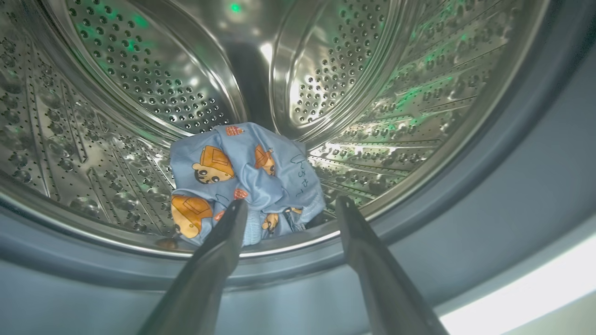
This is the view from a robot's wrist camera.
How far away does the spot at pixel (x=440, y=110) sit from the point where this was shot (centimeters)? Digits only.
30.2
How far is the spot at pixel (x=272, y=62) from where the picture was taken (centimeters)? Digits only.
35.7
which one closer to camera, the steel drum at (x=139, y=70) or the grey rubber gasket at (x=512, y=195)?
grey rubber gasket
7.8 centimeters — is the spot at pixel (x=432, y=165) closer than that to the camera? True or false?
False.
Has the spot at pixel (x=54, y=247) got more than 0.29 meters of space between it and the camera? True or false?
False.
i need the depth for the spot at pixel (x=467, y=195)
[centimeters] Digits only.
15.2
